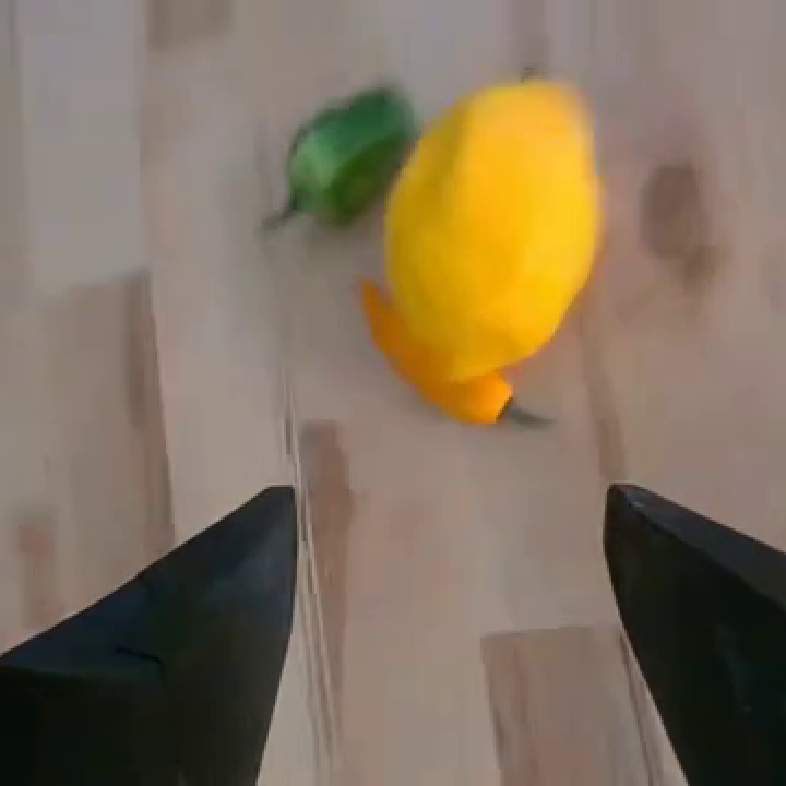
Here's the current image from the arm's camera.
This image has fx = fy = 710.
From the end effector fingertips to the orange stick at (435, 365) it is 66 millimetres.
